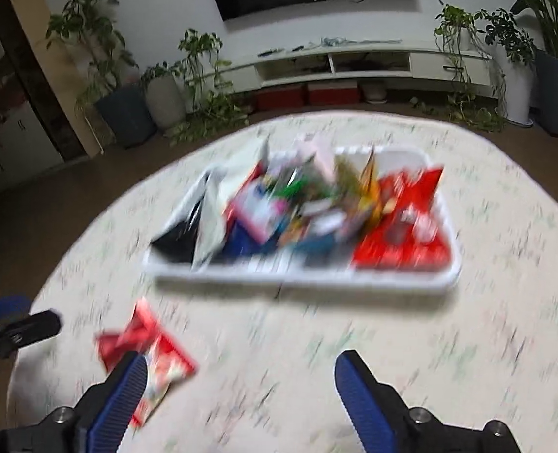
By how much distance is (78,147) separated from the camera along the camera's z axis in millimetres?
2554

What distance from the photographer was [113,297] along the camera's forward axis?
0.943 feet

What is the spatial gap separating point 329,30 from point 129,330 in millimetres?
2308

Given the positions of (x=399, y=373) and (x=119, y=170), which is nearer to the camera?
(x=399, y=373)

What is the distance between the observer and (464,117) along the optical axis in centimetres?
160.5

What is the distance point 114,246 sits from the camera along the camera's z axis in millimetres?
365

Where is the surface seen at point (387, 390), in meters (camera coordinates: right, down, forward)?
(0.037, 0.050, 0.082)

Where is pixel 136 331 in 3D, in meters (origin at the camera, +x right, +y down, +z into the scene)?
(-0.119, 0.086, 0.222)

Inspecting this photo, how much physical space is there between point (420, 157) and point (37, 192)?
355.2 centimetres

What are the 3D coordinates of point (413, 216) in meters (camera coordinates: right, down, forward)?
(0.104, -0.011, 0.220)

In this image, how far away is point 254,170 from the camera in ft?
1.009

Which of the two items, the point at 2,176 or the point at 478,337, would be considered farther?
the point at 2,176

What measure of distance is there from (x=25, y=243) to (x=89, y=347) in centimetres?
231.5

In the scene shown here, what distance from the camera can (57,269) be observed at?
1.174ft

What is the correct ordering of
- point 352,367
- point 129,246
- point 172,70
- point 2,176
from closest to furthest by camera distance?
1. point 352,367
2. point 129,246
3. point 172,70
4. point 2,176

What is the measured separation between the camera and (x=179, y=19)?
186.9 cm

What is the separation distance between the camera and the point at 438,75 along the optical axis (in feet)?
5.302

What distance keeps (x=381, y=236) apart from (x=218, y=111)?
6.700 ft

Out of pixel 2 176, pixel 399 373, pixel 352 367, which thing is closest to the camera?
pixel 352 367

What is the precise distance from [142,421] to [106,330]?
0.115m

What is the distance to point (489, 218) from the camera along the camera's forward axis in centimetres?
26.6

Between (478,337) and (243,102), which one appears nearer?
(478,337)

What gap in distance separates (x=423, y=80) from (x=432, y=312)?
81.40 inches
